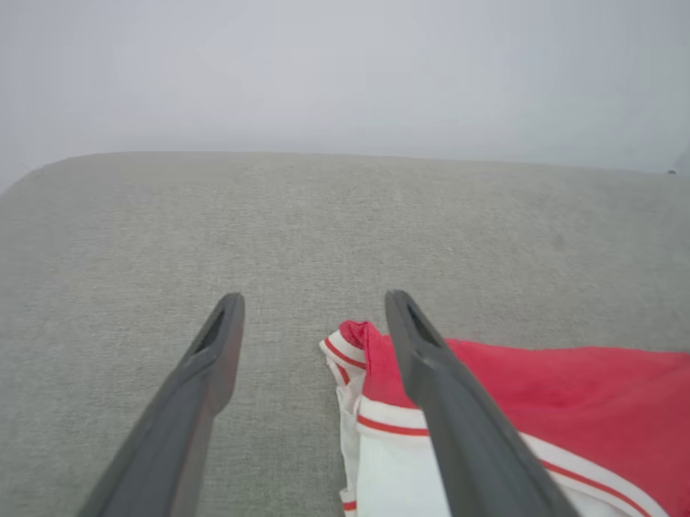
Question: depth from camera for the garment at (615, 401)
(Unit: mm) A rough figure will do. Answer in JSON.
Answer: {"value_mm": 208}

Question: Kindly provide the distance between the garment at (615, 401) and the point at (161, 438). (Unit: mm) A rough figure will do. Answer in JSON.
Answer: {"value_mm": 242}

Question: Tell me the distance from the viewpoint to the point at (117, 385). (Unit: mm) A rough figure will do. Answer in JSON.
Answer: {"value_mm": 204}

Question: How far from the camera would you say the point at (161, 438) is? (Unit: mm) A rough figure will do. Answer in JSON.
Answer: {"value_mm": 60}

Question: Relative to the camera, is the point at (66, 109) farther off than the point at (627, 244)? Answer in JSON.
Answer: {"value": true}

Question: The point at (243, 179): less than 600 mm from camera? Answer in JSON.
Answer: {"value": true}

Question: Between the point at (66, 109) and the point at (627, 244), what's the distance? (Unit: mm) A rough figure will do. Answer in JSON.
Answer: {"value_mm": 707}

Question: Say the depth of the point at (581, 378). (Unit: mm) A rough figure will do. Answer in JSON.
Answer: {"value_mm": 218}

